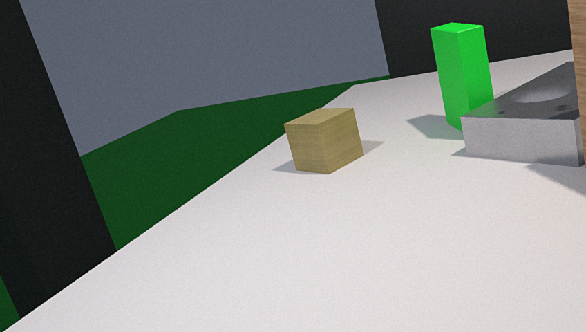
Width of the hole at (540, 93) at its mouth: 5 centimeters
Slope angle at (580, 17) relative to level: 90 deg
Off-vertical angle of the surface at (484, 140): 0 deg
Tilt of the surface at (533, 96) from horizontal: 90 deg
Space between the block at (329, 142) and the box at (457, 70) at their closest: 9 centimeters
